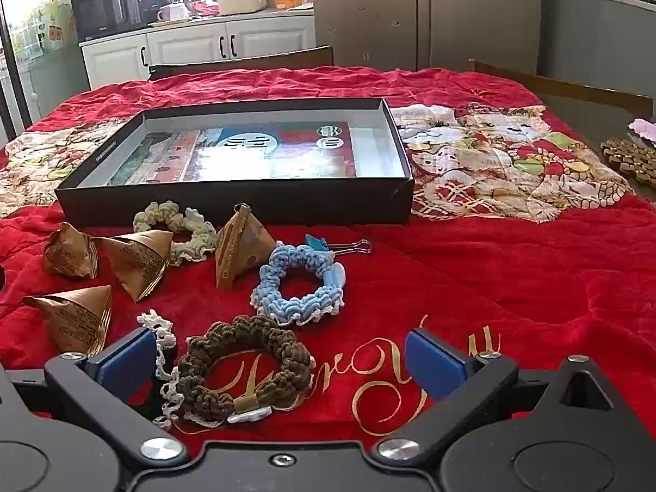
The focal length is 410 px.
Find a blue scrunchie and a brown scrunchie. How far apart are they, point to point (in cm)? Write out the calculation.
Blue scrunchie: pixel (307, 308), depth ~ 23.4 cm
Brown scrunchie: pixel (249, 333), depth ~ 22.4 cm
Difference in the image plane ~ 3.5 cm
Depth difference = 23.4 - 22.4 = 1.0 cm
Total distance = sqrt(difference in the image plane**2 + depth difference**2) = sqrt(3.5**2 + 1.0**2) = 3.6 cm
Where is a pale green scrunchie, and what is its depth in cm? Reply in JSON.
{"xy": [201, 245], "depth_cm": 30.7}
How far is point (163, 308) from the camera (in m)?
0.261
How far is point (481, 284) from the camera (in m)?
0.254
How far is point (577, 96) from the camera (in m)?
0.707
